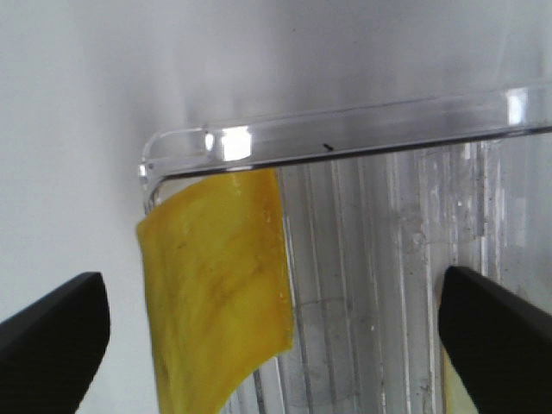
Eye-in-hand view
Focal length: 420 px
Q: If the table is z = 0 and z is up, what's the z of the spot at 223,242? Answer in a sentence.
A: It's 1.8 centimeters up.
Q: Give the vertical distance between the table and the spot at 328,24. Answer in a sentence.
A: It's 0.0 centimeters up.
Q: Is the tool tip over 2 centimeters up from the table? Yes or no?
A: yes
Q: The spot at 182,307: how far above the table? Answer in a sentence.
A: Its height is 4.9 centimeters.
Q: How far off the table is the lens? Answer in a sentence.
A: It's 16.9 centimeters up.
